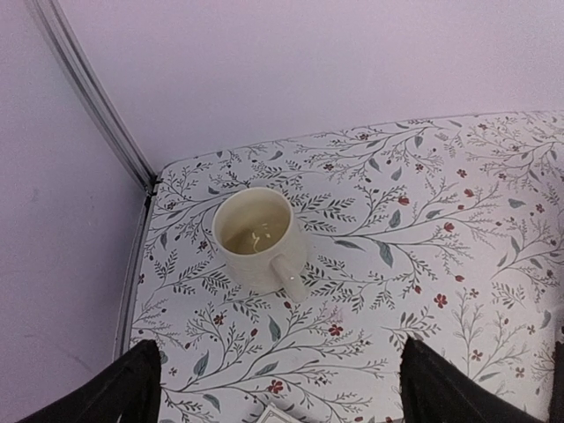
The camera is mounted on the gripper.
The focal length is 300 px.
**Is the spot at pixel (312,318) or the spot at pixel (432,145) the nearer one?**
It's the spot at pixel (312,318).

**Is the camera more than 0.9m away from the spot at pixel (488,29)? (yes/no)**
No

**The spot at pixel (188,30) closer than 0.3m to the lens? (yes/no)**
No

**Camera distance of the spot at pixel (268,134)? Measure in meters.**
I'd say 0.508m.

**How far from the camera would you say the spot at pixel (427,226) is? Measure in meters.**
The camera is 0.363m from the spot at pixel (427,226).

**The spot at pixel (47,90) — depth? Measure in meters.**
Approximately 0.307m.

